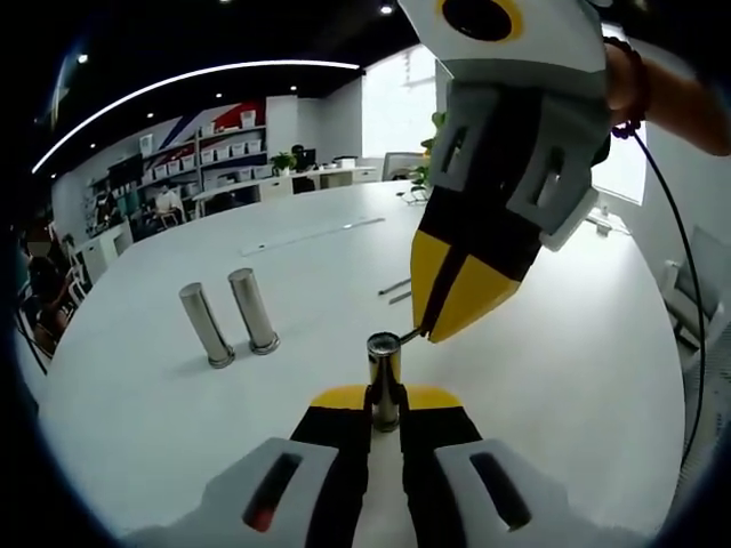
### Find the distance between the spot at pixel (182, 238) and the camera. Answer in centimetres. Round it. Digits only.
50

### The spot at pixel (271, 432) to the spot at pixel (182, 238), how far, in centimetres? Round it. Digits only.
66

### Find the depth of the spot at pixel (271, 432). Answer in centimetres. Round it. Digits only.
11

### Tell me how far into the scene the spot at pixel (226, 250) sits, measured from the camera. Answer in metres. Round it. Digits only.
0.38

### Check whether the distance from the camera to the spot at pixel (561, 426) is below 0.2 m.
yes

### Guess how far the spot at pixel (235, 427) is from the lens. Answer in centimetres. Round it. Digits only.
11

